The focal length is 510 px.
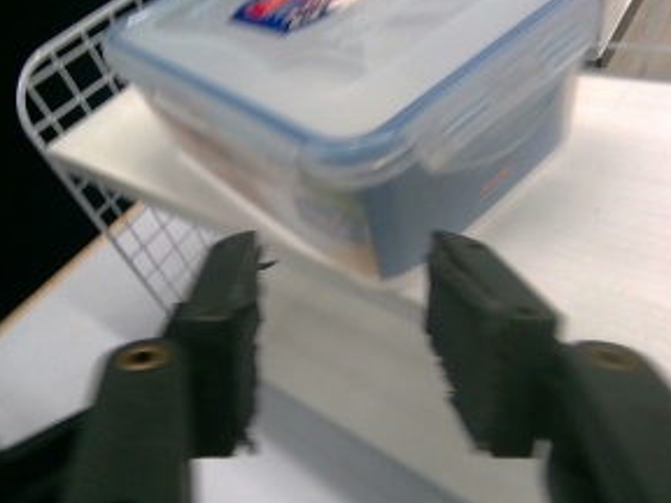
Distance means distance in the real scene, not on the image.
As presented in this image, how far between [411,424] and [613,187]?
208 millimetres

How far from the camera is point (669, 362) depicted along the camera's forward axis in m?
0.147

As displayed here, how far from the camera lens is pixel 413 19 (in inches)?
6.76

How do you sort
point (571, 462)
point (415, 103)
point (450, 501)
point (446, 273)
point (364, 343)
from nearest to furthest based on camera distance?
point (571, 462)
point (446, 273)
point (415, 103)
point (450, 501)
point (364, 343)

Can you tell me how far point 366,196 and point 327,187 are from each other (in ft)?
0.040

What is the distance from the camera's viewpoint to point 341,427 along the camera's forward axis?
35.3cm

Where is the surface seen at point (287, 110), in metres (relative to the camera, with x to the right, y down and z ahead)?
(-0.015, -0.043, 0.154)

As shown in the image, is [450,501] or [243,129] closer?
[243,129]

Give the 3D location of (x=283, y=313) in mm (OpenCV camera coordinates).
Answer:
(-45, 52, 425)

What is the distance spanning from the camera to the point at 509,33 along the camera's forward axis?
0.504 ft

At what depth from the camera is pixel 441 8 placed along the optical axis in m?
0.173

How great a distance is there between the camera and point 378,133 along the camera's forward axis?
137mm

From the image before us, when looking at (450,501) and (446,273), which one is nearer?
(446,273)

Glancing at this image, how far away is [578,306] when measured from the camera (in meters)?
0.164

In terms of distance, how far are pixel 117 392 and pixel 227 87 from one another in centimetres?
13.2

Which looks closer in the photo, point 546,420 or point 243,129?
point 546,420

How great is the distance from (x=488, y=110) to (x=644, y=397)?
0.368ft

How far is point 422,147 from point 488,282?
0.073m

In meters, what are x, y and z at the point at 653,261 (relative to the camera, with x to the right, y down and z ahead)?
(0.102, 0.003, 0.170)

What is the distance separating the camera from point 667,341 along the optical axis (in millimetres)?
152

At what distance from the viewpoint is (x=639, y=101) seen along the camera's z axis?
22.2cm

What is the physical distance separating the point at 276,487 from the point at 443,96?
29.7cm

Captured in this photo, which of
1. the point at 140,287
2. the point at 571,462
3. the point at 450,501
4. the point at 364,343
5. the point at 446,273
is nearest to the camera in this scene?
the point at 571,462
